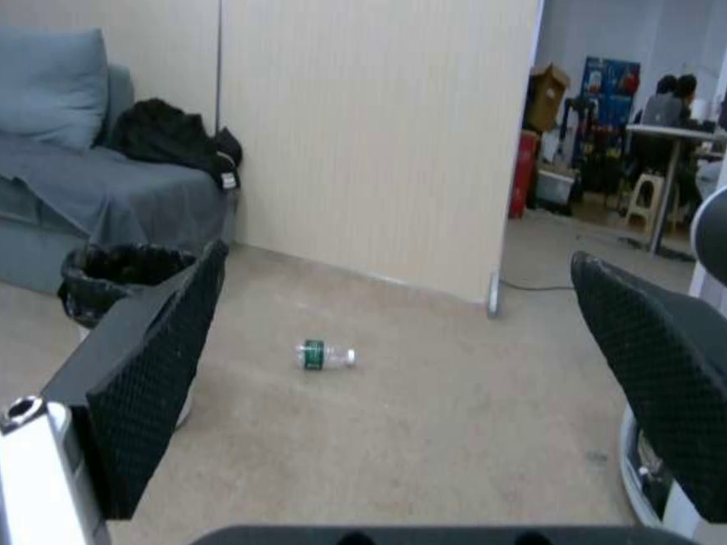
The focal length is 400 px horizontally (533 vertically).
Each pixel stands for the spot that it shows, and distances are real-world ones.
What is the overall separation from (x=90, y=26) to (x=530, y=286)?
230.9cm

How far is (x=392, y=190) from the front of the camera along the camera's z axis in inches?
68.75

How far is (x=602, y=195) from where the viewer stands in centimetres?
568.3

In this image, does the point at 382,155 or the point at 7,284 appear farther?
the point at 382,155

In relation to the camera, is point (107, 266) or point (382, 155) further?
point (382, 155)

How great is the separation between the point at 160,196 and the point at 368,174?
81.7 cm

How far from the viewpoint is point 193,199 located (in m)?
1.50

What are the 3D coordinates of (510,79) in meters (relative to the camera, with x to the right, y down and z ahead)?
(0.577, -0.566, 1.569)

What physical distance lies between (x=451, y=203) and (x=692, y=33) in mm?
5846

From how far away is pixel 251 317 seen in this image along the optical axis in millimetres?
1339

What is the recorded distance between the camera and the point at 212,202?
162.3cm

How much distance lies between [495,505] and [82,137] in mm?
1818

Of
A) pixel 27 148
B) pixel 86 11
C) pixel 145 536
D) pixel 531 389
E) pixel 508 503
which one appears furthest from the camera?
pixel 86 11

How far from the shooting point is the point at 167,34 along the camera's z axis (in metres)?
1.82

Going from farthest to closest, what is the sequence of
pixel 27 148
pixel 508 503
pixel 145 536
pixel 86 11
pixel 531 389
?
pixel 86 11 > pixel 27 148 > pixel 531 389 > pixel 508 503 > pixel 145 536

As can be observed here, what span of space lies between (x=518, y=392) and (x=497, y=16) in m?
1.07

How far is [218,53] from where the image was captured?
1.79 meters

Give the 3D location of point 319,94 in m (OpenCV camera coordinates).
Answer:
(-0.186, -0.570, 1.733)

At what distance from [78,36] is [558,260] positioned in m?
2.66

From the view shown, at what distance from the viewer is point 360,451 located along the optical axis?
2.891 ft

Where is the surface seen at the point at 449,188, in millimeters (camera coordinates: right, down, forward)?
(362, -262, 1695)

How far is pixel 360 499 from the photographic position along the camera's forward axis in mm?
770

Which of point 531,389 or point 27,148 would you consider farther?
point 27,148
